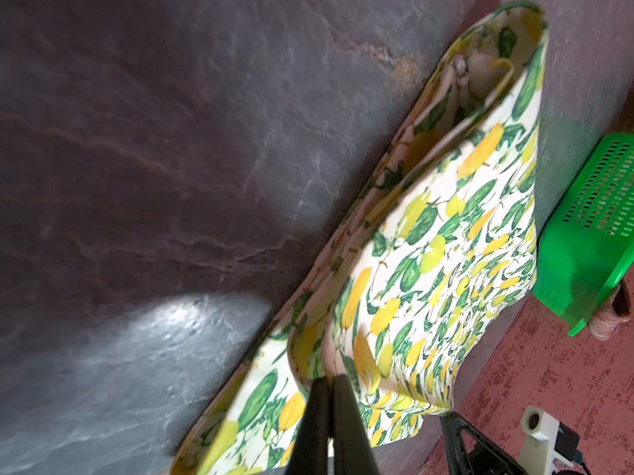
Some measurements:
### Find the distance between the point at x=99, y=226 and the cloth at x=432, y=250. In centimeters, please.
13.8

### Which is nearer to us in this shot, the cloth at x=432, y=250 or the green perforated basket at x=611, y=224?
cloth

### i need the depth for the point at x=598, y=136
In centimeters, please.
38.9

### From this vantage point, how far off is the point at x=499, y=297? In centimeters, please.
32.3

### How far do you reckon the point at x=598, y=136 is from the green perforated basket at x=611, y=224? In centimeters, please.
13.8

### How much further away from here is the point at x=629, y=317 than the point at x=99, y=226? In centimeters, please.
24.1

